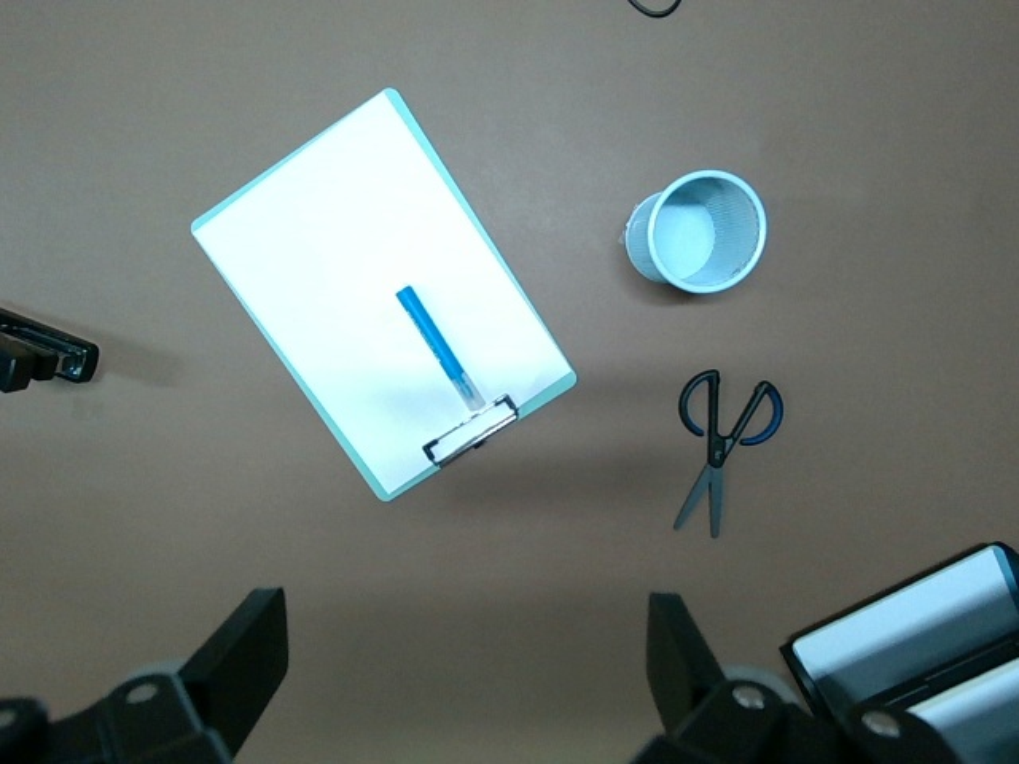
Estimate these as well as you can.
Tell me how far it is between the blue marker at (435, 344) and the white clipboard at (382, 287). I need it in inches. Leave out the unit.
2.8
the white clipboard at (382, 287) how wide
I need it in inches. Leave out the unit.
8.7
